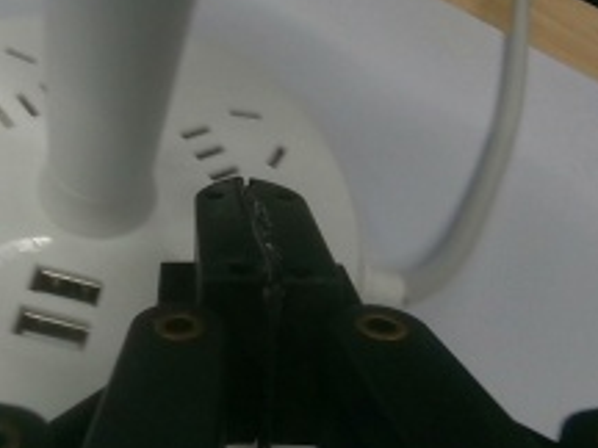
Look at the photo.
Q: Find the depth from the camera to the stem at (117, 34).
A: About 7.8 cm.
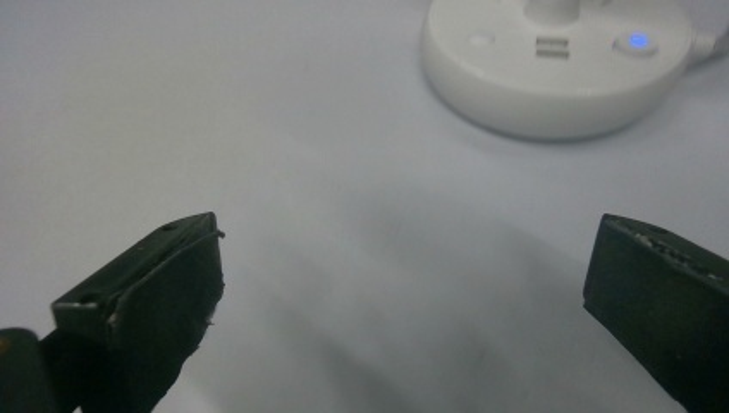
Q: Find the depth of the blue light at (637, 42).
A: About 15.6 cm.
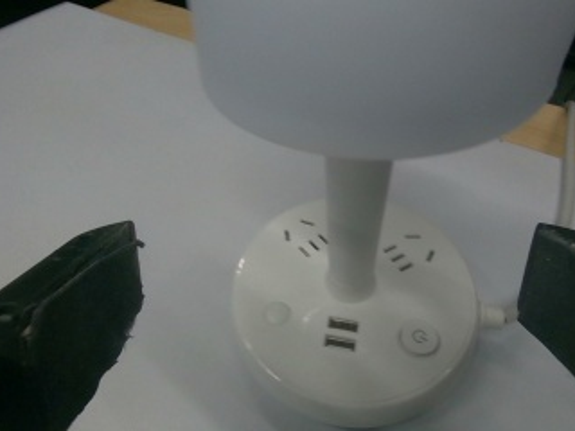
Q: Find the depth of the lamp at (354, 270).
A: About 16.5 cm.
